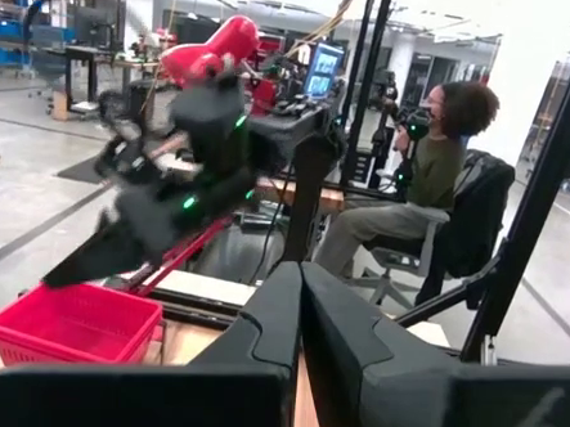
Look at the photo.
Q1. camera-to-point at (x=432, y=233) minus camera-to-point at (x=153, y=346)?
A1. 143.1 cm.

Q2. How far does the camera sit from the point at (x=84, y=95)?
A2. 583.6 cm.

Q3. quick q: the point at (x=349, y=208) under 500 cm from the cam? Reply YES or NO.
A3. YES.

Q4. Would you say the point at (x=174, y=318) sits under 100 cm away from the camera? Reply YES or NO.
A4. YES.

